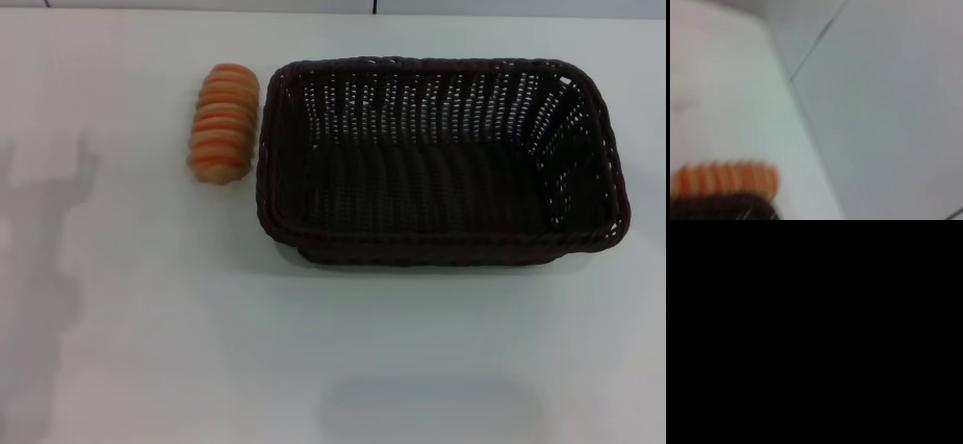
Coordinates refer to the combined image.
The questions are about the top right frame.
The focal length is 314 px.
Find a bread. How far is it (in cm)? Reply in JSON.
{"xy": [725, 179], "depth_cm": 42.4}
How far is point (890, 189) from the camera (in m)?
0.46
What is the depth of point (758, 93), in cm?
63.9
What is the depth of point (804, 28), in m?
0.64
